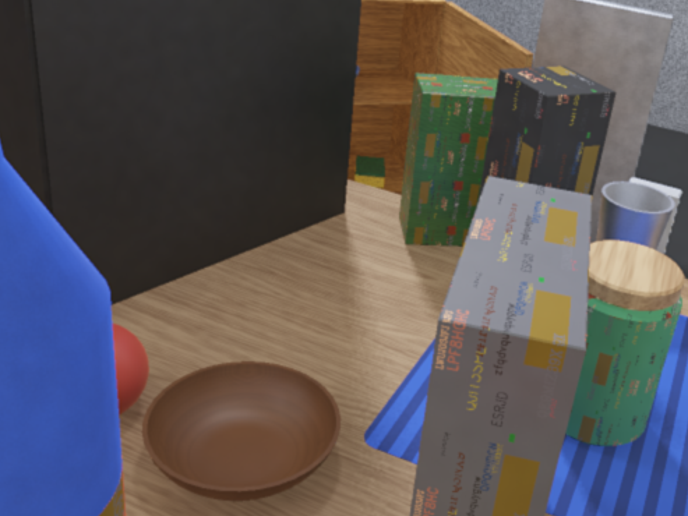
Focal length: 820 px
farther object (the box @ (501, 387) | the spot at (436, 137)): the spot at (436, 137)
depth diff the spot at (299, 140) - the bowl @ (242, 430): 8.4 in
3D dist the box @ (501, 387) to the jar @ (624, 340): 8.8 in
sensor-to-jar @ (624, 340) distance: 21.2 in
